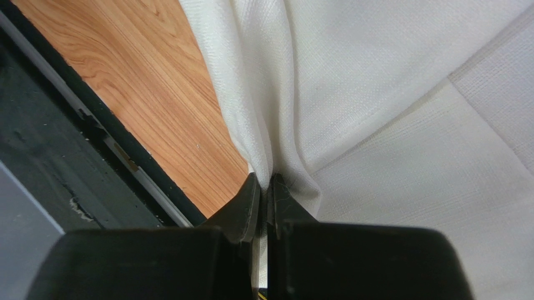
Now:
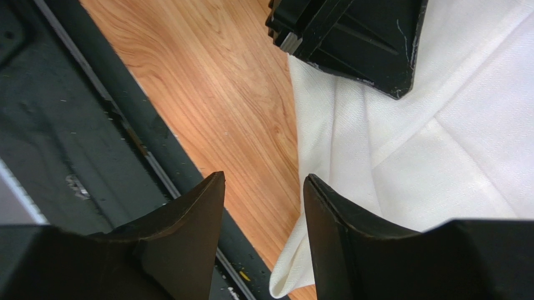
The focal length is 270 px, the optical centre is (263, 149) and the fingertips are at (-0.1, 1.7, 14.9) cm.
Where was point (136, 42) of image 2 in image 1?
[81, 48]
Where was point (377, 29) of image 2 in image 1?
out of view
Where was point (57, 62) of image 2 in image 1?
[27, 85]
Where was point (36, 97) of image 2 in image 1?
[24, 124]
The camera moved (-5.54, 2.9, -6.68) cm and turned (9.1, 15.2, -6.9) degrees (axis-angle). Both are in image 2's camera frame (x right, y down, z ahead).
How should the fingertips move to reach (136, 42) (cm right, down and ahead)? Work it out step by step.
In image 1: (81, 48)
Lens distortion: small
Without the rotation = (81, 48) rotated by (-9.1, -15.2, 6.9) degrees = (-17, 47)
Disparity in x = -17 − 136 = -153 px
Pixels from centre = -17 − 263 = -280 px
Depth = (focal length × move right − pixels from centre × move ahead) ÷ disparity = (270 × (-5.54) − (-280) × (-6.68)) ÷ (-153) = (-1495.8 − 1870.4) ÷ (-153) = -3366.2 ÷ (-153) = 22.0 cm
Right of the camera ≈ -10.5 cm
Down from the camera ≈ -8.8 cm
Offset = (right, down, depth) − fingertips = (-10.5, -8.8, 22.0) − (-0.1, 1.7, 14.9) = (-10.4, -10.5, 7.1) cm
Is that point where the fingertips would close? no
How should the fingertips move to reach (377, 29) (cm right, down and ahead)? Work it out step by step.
In image 1: out of view, so can't triangulate
Estimated depth ≈ 13.1 cm
Right of the camera = (x − centre x) × depth ÷ focal length = (377 − 263) × 13.1 ÷ 270 = 5.5 cm
Down from the camera = (y − centre y) × depth ÷ focal length = (29 − 149) × 13.1 ÷ 270 = -5.8 cm
Offset = (right, down, depth) − fingertips = (5.5, -5.8, 13.1) − (-0.1, 1.7, 14.9) = (5.6, -7.5, -1.8) cm
Is that point where the fingertips would close? no
